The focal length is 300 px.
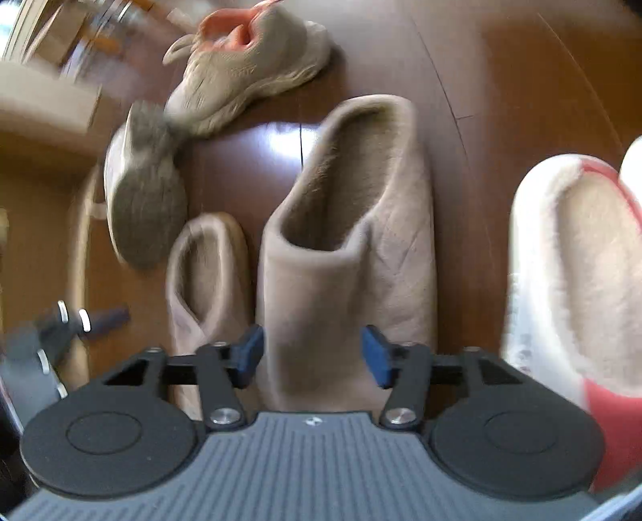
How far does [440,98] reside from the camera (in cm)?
22.8

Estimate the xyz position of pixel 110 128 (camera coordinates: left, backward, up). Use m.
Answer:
(0.567, -0.630, 0.396)

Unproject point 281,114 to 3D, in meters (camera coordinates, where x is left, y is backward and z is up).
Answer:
(0.034, -0.317, 0.182)

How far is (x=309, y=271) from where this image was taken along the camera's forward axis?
14.2cm

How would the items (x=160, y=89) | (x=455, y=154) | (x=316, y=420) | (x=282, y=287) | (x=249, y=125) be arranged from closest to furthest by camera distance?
(x=316, y=420) → (x=282, y=287) → (x=455, y=154) → (x=249, y=125) → (x=160, y=89)

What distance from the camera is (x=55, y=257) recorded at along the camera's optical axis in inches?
23.65

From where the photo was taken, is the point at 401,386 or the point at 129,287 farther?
the point at 129,287

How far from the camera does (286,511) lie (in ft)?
0.11

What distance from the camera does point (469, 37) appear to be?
215mm

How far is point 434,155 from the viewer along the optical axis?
229 mm

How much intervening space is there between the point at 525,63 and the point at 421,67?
11.8 cm

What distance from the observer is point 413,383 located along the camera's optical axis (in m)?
0.07

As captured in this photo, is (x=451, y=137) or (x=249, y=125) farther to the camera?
(x=249, y=125)

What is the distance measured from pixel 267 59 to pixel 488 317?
316mm

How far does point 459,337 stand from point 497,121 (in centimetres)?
19.3

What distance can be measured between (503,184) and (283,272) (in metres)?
0.20

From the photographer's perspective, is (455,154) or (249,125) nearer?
(455,154)

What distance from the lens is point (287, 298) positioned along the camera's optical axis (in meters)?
0.15

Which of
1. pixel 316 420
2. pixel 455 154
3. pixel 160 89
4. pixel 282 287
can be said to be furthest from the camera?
pixel 160 89

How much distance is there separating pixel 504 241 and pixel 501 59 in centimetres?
19.8

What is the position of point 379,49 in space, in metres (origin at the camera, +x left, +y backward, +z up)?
(-0.080, -0.264, 0.251)

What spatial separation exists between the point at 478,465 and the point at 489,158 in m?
0.24

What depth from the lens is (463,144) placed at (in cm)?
21.6
